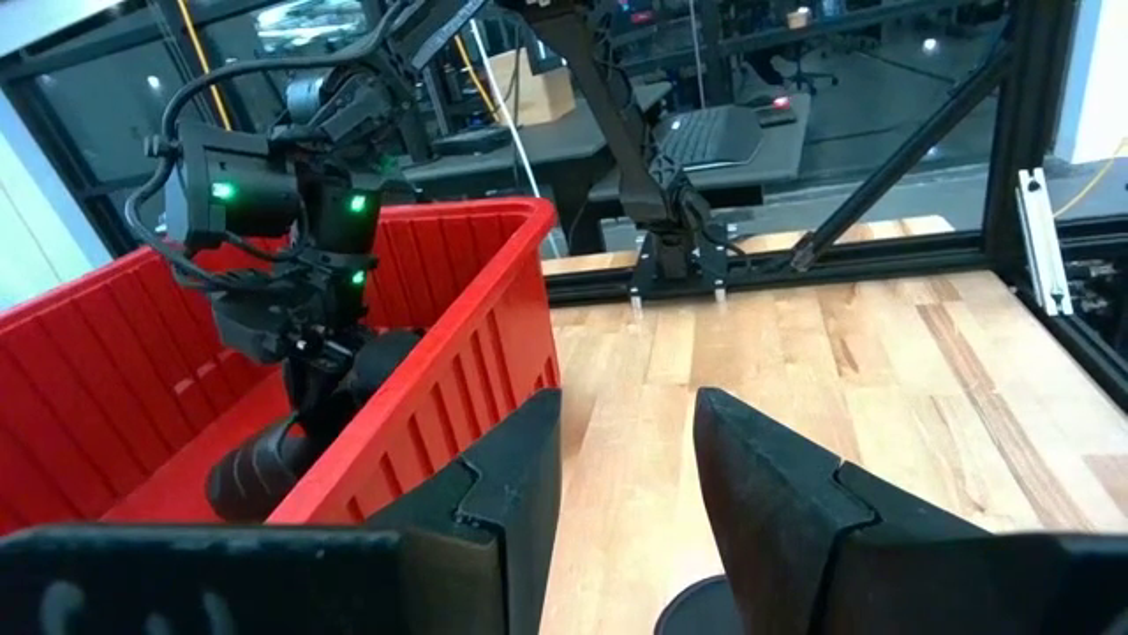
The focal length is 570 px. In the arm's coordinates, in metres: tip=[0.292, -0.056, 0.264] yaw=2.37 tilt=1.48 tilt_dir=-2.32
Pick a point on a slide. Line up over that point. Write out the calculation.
Slide: at (282, 455)
Where the gripper would land: below the picture
Error right in the picture ≈ -0.274 m
Error up in the picture ≈ 0.269 m
Picture right, in the arm's axes = (cos(yaw), sin(yaw)) = (cos(2.37), sin(2.37)) = (-0.717, 0.697)
Picture up, in the arm's axes = (-sin(yaw), cos(yaw)) = (-0.697, -0.717)
Move = error right × picture right + error up × picture up = -0.274 × (-0.717, 0.697) + 0.269 × (-0.697, -0.717) = (0.009, -0.384) m
New position = tip + move = (0.292, -0.056) + (0.009, -0.384) = (0.301, -0.440) m
Length of the move = √(0.009² + (-0.384)²) = 0.384 m
Lined up to begin with (within 0.02 m)? 0.384 ≥ 0.02, so no
